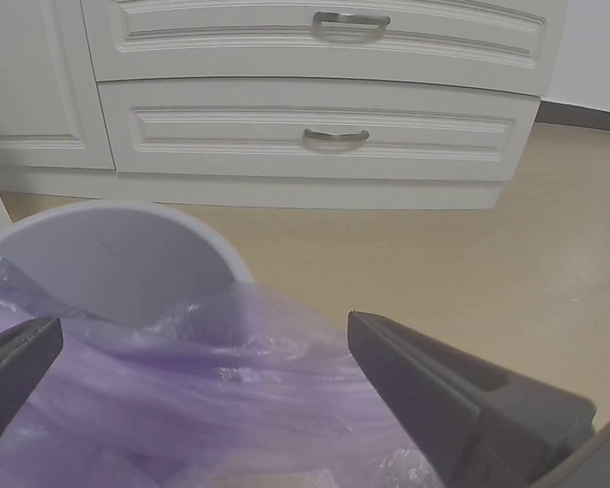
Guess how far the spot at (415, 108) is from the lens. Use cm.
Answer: 49.4 cm or so.
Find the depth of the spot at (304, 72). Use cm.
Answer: It's roughly 42.1 cm from the lens.
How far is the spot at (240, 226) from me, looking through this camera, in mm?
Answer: That's 574 mm.
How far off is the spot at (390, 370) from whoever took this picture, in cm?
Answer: Close to 9.1 cm.
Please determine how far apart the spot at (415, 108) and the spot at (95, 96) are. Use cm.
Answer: I'd say 53.6 cm.
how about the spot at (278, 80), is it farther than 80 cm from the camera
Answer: No.
